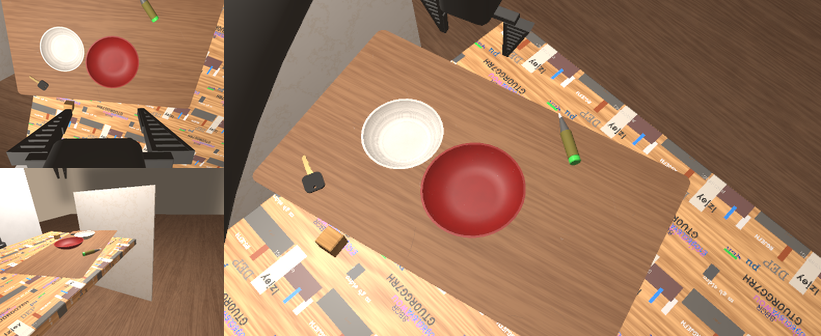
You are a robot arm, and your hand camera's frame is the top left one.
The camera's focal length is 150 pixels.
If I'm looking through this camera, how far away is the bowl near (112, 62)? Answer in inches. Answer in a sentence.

From where the picture was taken, the bowl near (112, 62) is about 16.8 in away.

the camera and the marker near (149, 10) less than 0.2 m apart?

No

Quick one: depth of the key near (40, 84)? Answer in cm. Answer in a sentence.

From the lens, the key near (40, 84) is about 46.1 cm away.

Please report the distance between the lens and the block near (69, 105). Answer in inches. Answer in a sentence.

The z-distance from the camera to the block near (69, 105) is 18.1 in.

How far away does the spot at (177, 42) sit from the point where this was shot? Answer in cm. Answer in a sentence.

In camera coordinates, the spot at (177, 42) has a depth of 40.3 cm.

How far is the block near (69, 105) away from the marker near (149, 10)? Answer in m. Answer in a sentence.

Measured in 3D, the distance from the block near (69, 105) to the marker near (149, 10) is 0.340 m.

